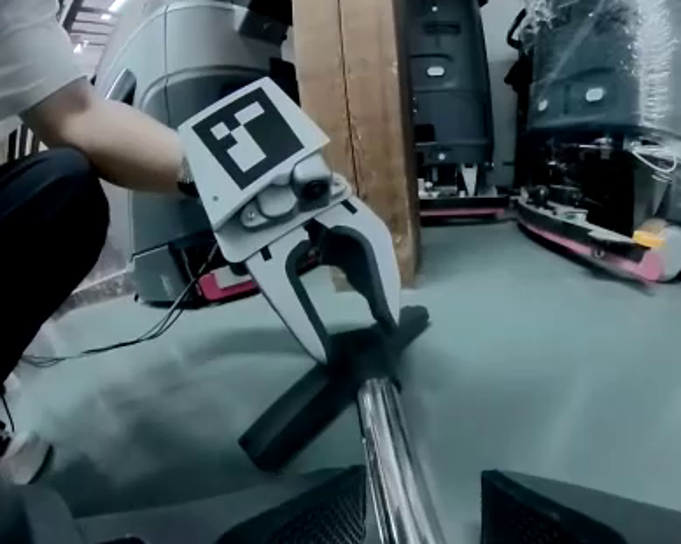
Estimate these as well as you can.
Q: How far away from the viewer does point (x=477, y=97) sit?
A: About 80.6 cm.
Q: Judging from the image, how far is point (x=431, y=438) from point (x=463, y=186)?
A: About 100.7 cm.
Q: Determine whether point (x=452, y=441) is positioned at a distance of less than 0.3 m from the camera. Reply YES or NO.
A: YES.
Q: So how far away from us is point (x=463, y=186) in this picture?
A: About 97.2 cm.
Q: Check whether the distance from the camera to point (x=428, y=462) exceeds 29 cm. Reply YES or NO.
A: NO.
